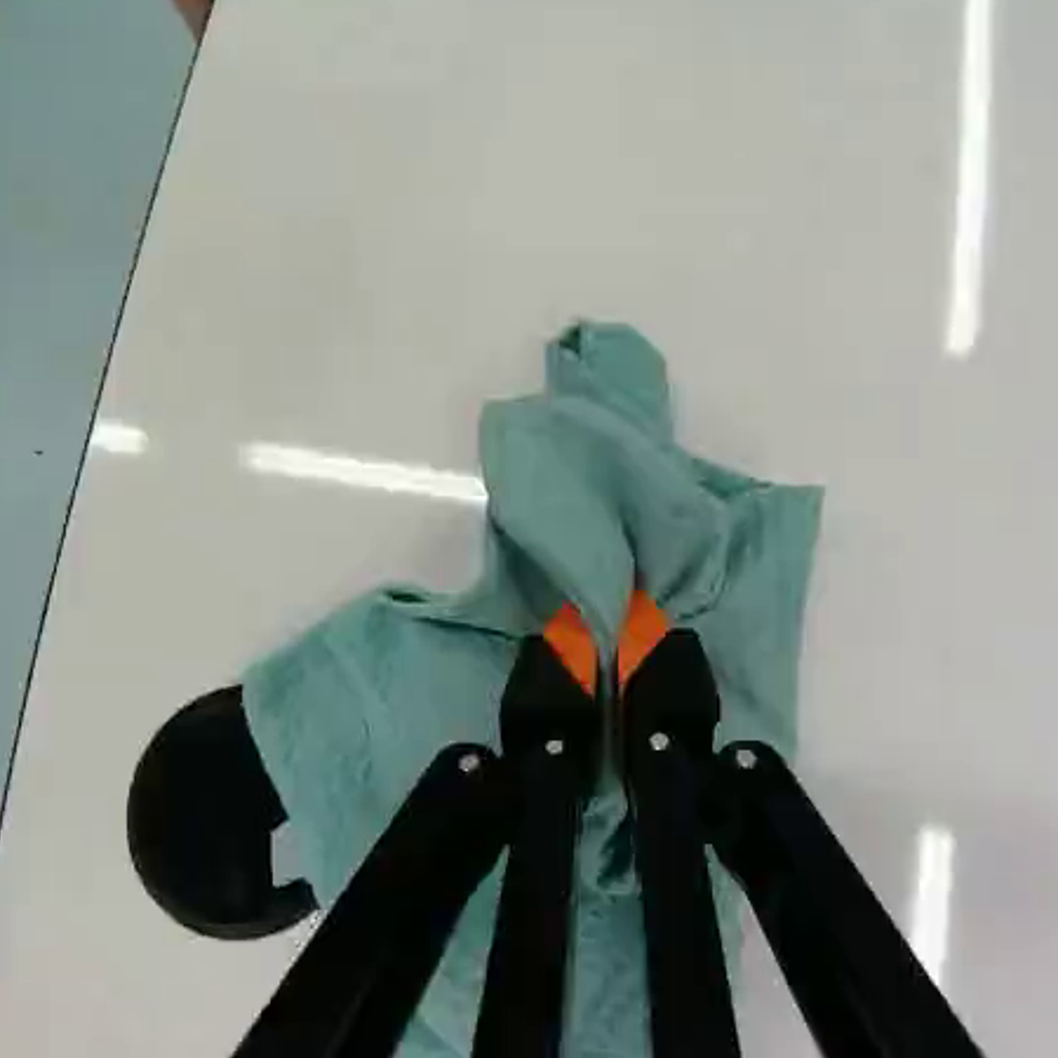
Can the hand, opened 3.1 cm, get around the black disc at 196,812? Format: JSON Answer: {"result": false}
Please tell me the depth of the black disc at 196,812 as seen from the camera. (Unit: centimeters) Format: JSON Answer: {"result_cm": 19.9}
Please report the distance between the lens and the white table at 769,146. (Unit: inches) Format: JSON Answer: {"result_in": 9.7}
